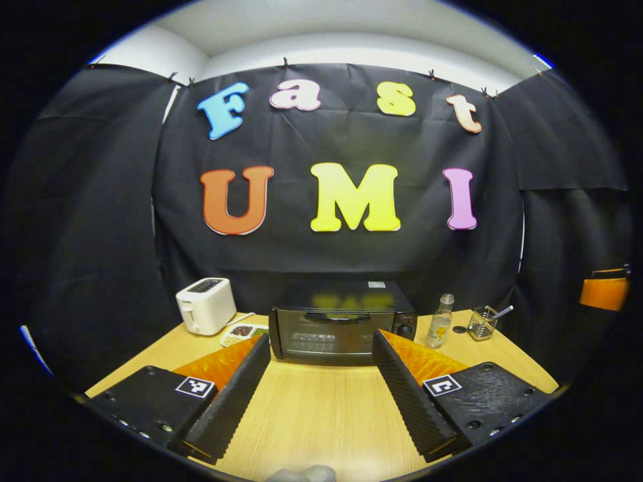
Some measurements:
farther item, the surface at column 319, row 179 vs the black electric oven at column 341, row 330 - the surface at column 319, row 179
sensor-to-surface at column 162, row 280 distance - 70.2 centimetres
z offset the surface at column 439, row 174 from the surface at column 366, row 356 - 30.2 centimetres
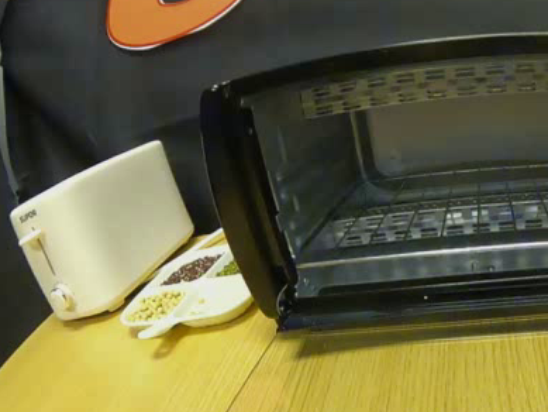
farther item, the surface at column 310, row 225 vs the surface at column 293, row 43 - the surface at column 293, row 43
sensor-to-surface at column 366, row 383 distance - 22.9 centimetres
z offset the surface at column 203, row 62 from the surface at column 369, row 325 - 36.3 centimetres
